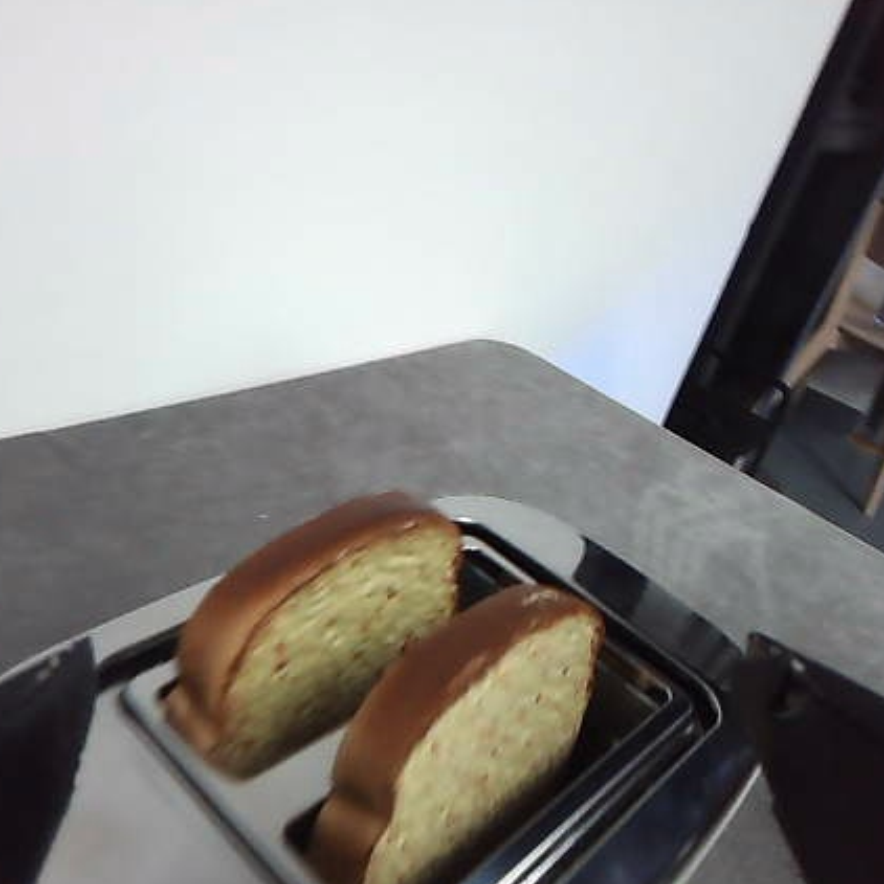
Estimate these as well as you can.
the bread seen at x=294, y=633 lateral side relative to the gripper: Left.
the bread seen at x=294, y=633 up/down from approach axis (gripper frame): Down: 6 cm.
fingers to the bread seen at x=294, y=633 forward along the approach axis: 11 cm.
